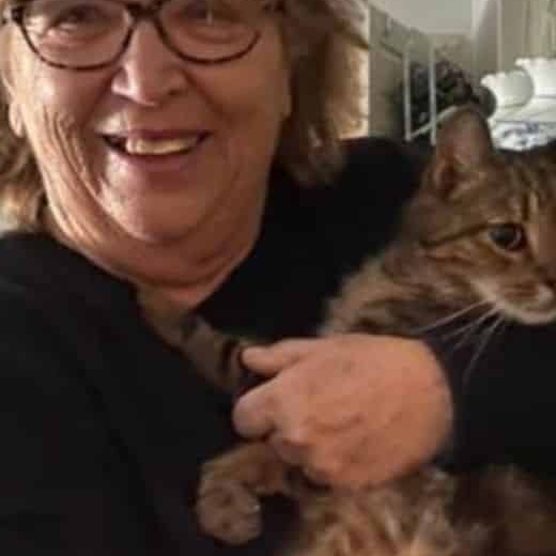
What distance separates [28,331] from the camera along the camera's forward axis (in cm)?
77

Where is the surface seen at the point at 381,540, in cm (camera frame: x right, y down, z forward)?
(7, 18, 89)

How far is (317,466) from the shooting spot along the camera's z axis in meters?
0.85

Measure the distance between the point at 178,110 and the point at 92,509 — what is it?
0.29 meters

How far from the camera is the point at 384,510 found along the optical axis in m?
0.90

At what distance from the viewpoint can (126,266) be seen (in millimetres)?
908

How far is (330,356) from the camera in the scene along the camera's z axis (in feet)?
2.79

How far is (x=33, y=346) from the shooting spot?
2.51ft

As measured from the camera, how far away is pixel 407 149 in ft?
3.81

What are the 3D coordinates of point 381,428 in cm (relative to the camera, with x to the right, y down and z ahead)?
(7, 10, 84)

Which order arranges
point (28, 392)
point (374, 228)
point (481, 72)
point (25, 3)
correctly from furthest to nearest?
point (481, 72) → point (374, 228) → point (25, 3) → point (28, 392)

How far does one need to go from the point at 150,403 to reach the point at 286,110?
280 millimetres

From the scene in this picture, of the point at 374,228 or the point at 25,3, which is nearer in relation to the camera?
the point at 25,3

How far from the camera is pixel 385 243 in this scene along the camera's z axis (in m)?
1.08

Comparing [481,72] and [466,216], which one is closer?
[466,216]

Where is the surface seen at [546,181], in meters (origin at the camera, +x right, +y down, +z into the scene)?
(0.24, -0.09, 1.17)

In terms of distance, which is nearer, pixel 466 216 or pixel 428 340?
pixel 428 340

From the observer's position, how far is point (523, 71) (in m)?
2.81

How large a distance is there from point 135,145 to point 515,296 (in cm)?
35

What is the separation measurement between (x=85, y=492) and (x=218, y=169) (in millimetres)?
277

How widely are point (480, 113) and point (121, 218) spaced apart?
41 cm

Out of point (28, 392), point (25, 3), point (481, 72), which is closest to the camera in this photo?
point (28, 392)

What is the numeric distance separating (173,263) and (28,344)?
0.18 m
